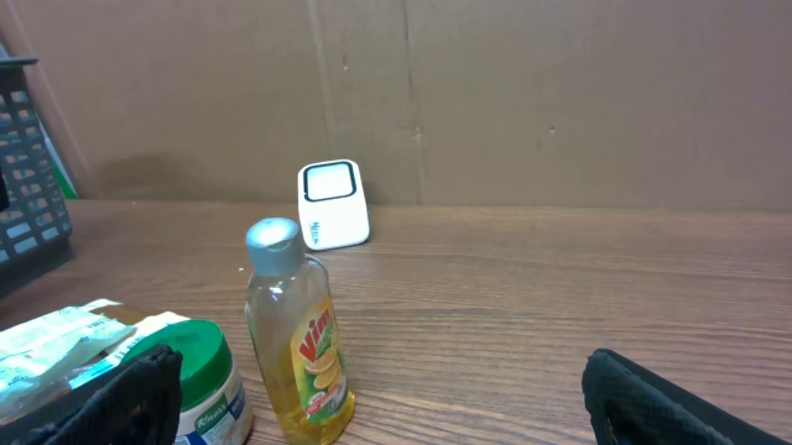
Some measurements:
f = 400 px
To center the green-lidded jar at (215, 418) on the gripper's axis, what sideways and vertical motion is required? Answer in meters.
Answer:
left 0.116 meters, down 0.155 meters
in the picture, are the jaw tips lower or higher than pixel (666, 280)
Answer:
lower
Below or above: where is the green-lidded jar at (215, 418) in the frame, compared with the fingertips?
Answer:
below
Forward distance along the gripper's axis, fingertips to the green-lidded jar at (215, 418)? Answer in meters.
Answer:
~0.110 meters
